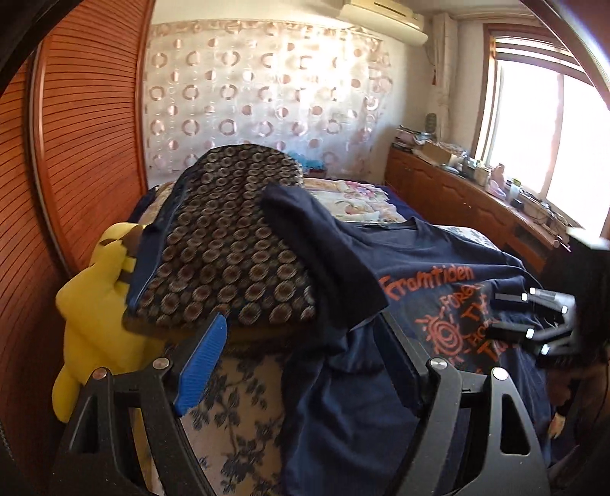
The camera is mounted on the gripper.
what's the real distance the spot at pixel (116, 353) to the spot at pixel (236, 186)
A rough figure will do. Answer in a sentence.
The distance from the spot at pixel (116, 353) to the spot at pixel (236, 186) is 315 millimeters.
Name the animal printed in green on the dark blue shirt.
The print is orange, and it shows lettering and a sun-like design, not a green animal.
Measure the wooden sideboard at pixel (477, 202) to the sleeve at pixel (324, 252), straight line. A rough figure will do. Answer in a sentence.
The 3D distance between the wooden sideboard at pixel (477, 202) and the sleeve at pixel (324, 252) comes to 1641 millimeters.
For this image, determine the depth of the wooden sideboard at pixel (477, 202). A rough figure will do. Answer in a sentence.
The picture puts the wooden sideboard at pixel (477, 202) at a depth of 1269 millimeters.
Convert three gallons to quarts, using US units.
Three US gallons equal 12 quarts.
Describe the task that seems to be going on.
A dark blue shirt seems to be being handled or folded on a bed with grippers.
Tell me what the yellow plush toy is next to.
The yellow plush toy is next to a dark cushion with a pattern of round shapes.
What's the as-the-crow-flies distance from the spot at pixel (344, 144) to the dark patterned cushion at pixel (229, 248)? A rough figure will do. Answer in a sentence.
The dark patterned cushion at pixel (229, 248) lies at a distance from the spot at pixel (344, 144) of about 2178 millimeters.
